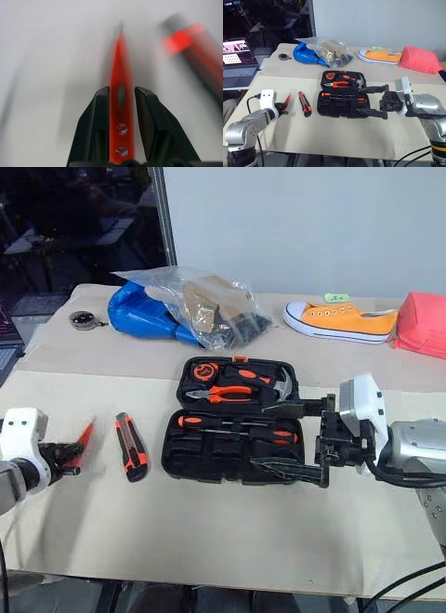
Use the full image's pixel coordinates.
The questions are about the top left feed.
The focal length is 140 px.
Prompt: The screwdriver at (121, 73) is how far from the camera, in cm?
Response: 10.5

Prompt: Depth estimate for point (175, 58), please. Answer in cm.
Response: 11.5

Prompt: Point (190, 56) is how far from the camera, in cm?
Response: 11.5

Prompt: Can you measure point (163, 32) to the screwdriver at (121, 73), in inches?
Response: 2.2

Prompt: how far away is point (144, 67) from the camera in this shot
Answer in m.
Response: 0.112

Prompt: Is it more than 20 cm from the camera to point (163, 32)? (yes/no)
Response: No.

